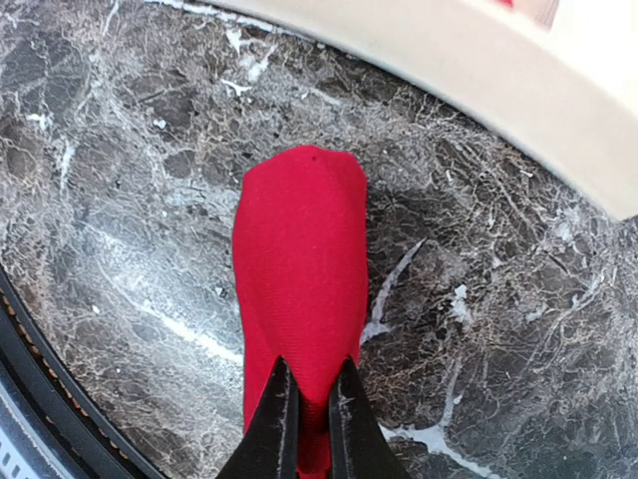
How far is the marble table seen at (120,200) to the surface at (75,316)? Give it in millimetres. 69 millimetres
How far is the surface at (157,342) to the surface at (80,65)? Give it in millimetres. 187 millimetres
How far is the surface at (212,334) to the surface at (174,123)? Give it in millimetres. 111 millimetres
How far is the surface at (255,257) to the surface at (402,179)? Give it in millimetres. 108 millimetres
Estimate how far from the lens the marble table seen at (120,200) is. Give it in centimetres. 16.0 centimetres
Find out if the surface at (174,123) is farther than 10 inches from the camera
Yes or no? No
